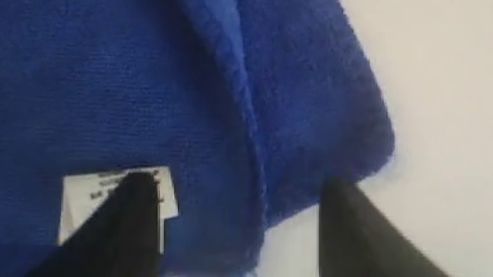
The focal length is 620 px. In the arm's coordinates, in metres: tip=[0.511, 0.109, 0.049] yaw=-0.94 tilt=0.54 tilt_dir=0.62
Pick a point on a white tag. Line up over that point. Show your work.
White tag: pixel (81, 205)
Spot straight below the gripper: (232, 211)
Offset right in the image ~ -0.037 m
Offset up in the image ~ 0.001 m
Image right, in the arm's axes = (cos(yaw), sin(yaw)) = (cos(-0.94), sin(-0.94)) = (0.590, -0.808)
Image up, in the arm's axes = (-sin(yaw), cos(yaw)) = (0.808, 0.590)
Move = offset right * image right + offset up * image up = -0.037 * (0.590, -0.808) + 0.001 * (0.808, 0.590) = (-0.021, 0.030) m
Goal = tip + move = (0.511, 0.109) + (-0.021, 0.030) = (0.490, 0.139) m
Distance to move = sqrt((-0.021)**2 + 0.030**2) = 0.037 m
Lined up to begin with (within 0.02 m)? 0.037 >= 0.02, so no
